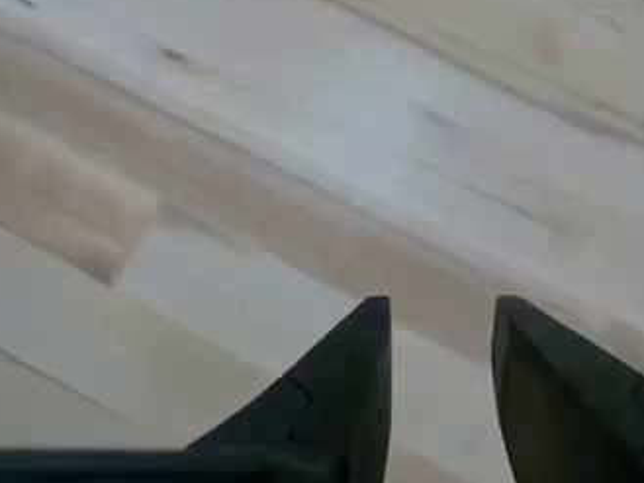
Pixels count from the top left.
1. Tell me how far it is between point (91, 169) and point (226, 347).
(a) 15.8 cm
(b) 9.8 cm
b
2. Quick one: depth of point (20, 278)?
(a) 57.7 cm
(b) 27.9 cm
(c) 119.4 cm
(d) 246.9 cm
b
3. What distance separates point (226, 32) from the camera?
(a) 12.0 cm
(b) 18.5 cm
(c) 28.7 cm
c
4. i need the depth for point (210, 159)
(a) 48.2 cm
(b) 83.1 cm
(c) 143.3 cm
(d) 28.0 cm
d
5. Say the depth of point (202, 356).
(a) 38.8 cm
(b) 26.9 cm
b
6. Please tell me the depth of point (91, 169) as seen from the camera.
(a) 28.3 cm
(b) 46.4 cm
a
